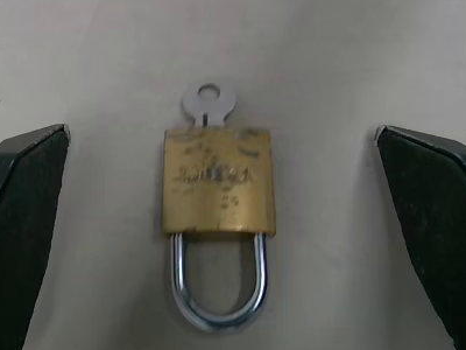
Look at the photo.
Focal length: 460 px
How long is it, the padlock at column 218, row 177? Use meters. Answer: It measures roughly 0.055m.
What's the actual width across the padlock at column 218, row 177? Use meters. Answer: I'd say 0.022m.
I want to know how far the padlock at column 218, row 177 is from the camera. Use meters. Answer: Somewhere near 0.094m.
